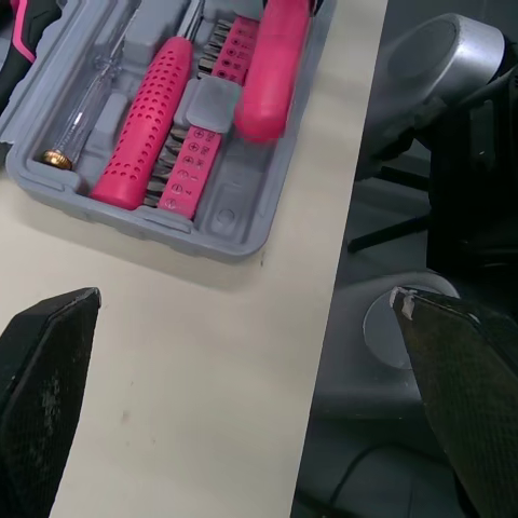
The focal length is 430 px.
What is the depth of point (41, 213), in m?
0.199
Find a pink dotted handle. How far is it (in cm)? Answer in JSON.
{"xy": [146, 120], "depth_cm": 19.7}
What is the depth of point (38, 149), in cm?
19.0
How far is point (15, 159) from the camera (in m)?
0.182
